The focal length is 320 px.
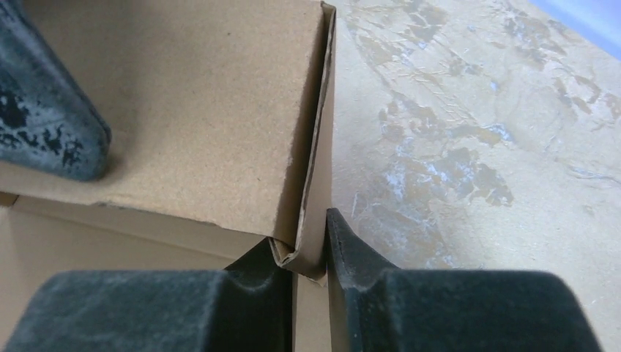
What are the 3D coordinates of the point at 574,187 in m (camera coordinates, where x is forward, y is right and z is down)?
(0.245, 0.201, 0.005)

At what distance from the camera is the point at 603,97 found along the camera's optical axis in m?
0.273

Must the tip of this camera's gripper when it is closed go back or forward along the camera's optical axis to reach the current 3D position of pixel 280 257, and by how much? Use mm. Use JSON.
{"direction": "back", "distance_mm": 75}

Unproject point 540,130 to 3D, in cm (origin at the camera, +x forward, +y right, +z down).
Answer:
(26.4, 18.8, -4.2)

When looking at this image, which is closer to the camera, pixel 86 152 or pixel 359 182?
pixel 86 152

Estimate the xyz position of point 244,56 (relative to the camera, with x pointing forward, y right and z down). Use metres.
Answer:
(0.076, -0.017, -0.030)

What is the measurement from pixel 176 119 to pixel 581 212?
11.30 inches

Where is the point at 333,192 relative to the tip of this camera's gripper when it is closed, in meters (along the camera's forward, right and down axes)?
(0.103, 0.015, -0.006)

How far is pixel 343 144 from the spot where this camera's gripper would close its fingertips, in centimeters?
12.8

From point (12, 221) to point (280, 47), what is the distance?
11.66 inches

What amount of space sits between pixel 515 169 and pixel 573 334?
10.28 inches

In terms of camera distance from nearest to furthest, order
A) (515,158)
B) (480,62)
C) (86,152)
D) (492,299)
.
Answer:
(492,299) < (86,152) < (515,158) < (480,62)

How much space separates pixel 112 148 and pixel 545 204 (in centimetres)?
28.0

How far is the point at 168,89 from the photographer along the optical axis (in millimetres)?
74

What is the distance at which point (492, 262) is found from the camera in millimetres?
227

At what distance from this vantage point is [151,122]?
0.072 meters

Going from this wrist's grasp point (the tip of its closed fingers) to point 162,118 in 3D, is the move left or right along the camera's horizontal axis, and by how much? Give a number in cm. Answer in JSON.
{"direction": "left", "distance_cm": 3.4}

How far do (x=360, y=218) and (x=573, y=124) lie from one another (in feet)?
0.654

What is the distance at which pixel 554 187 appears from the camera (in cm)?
24.5

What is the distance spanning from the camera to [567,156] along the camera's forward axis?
254 mm

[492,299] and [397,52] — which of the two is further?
[397,52]

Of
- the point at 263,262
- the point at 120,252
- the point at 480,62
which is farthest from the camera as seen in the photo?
the point at 480,62

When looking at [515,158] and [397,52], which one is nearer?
[515,158]

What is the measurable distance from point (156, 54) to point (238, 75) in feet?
0.068

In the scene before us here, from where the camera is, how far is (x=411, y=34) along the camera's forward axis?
0.310 m

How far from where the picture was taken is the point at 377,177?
10.05 inches

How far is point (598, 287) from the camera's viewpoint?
0.217 metres
